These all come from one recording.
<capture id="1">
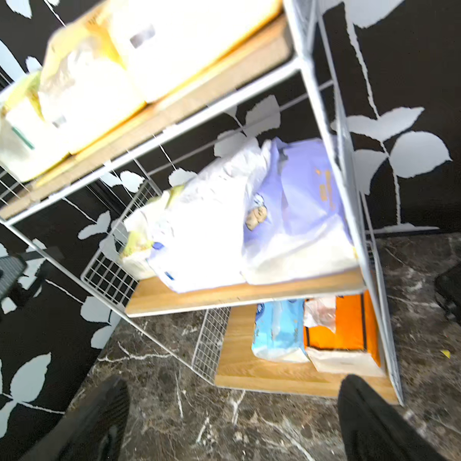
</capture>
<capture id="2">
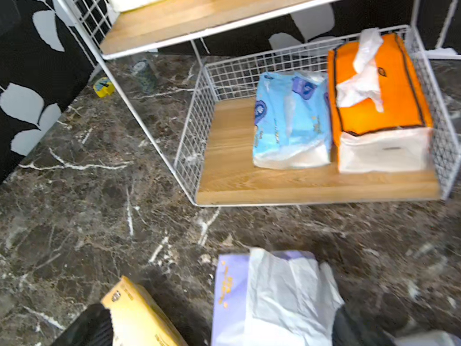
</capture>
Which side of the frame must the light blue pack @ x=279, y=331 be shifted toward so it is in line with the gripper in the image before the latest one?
left
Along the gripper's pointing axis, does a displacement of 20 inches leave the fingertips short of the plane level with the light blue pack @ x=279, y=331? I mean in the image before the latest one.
nope
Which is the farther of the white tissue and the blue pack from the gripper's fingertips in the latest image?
the blue pack
